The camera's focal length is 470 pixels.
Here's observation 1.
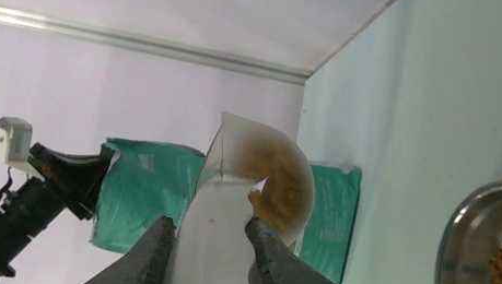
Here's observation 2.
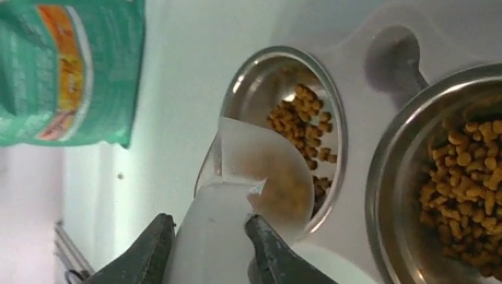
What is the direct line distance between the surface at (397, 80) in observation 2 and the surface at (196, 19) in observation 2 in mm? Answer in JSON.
{"result_mm": 299}

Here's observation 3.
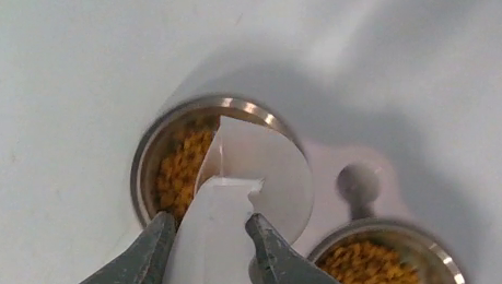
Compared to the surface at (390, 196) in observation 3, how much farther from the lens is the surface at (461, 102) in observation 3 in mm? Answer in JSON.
{"result_mm": 69}

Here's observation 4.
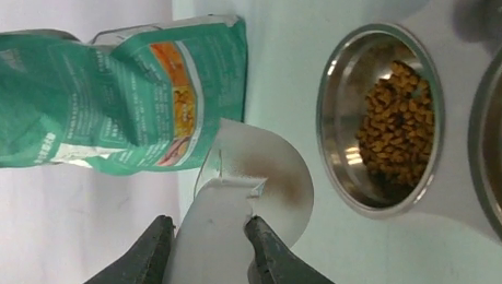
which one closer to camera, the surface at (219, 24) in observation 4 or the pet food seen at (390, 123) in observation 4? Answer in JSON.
{"result": "pet food seen at (390, 123) in observation 4"}

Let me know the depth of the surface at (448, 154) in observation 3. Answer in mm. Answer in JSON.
{"result_mm": 418}

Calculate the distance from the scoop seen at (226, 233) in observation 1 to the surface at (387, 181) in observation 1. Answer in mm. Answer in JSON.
{"result_mm": 518}

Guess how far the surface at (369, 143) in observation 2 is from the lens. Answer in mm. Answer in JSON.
{"result_mm": 260}

